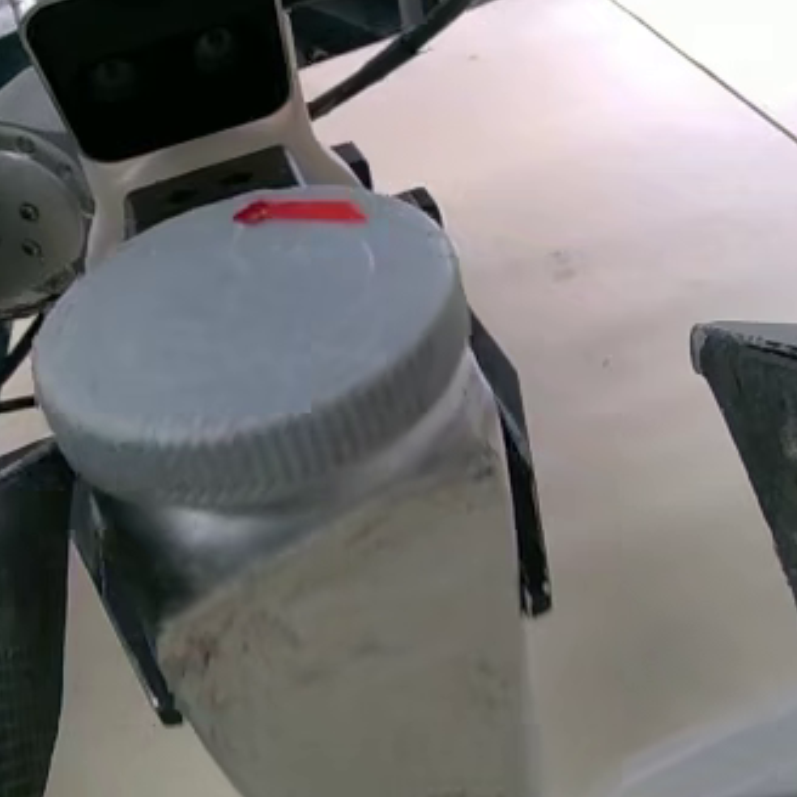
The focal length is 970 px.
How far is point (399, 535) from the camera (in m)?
0.091
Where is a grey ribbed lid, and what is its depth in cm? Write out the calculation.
Location: (227, 363)
Edge pixels: (59, 443), (450, 247)
Size in pixels = √((450 - 59)² + (443 - 247)²) = 437 px
Real size ≈ 4.2 cm
Depth = focal length × real size / size in pixels = 970 × 4.2 / 437 = 9.3 cm
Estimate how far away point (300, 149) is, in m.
0.180
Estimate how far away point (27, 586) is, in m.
0.084
